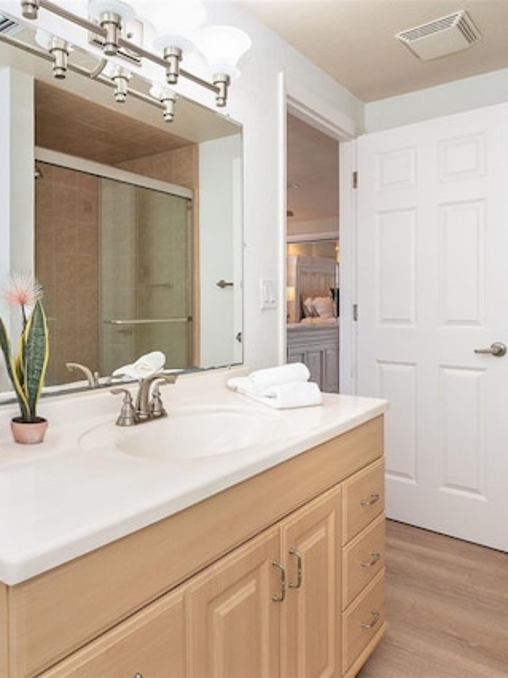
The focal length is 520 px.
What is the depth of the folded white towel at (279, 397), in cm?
153.3
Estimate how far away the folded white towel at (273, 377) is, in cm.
162.8
